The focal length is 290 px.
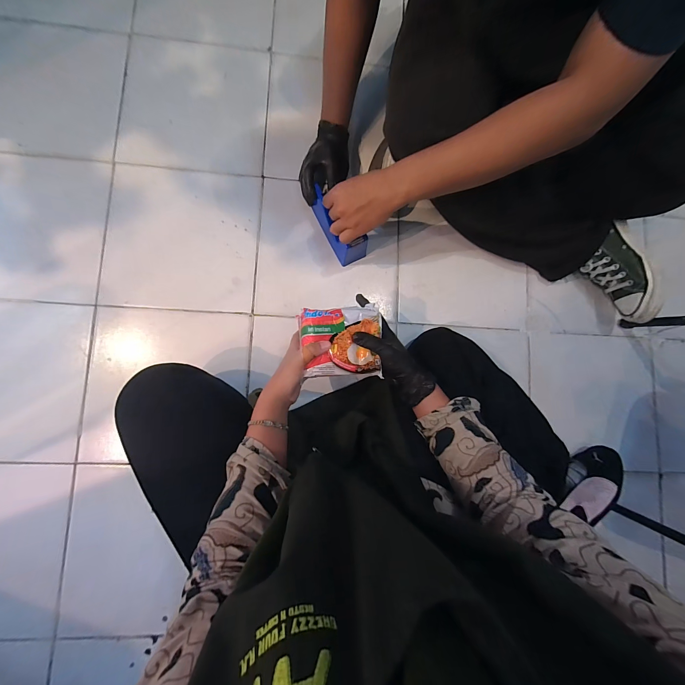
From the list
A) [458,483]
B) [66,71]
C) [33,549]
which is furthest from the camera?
[66,71]

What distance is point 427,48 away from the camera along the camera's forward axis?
0.423m

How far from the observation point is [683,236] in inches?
33.16

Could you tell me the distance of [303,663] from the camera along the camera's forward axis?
15.8 cm

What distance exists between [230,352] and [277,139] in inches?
18.54

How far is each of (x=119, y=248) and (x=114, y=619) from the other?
0.704 meters

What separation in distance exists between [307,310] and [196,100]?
1.867ft

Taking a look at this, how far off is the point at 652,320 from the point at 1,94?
1394 mm

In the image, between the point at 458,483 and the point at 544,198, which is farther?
the point at 544,198

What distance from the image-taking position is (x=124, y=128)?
23.79 inches

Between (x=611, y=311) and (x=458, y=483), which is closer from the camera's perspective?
(x=458, y=483)

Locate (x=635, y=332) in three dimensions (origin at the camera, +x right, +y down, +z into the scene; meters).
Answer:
(0.680, -0.022, 0.675)

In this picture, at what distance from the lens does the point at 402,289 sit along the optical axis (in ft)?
2.081

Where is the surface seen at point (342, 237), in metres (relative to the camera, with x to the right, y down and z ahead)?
(0.000, -0.181, 0.502)

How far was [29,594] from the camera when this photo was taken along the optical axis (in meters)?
0.527

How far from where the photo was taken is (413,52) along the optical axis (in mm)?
435

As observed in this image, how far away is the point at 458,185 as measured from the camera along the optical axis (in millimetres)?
430

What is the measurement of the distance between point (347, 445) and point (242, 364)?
266mm

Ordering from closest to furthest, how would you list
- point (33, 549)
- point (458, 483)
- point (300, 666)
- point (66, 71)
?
point (300, 666)
point (458, 483)
point (33, 549)
point (66, 71)

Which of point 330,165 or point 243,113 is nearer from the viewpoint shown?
point 330,165

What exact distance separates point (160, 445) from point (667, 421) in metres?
1.012

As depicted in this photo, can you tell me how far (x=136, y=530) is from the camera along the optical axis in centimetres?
56.5

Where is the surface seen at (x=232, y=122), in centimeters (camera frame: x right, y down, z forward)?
(-23.6, -47.3, 62.6)
